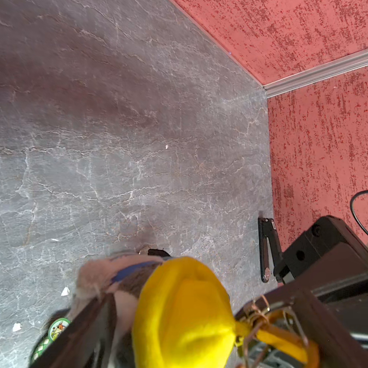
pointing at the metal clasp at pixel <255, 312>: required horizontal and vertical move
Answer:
0.021 m to the right, 0.011 m down
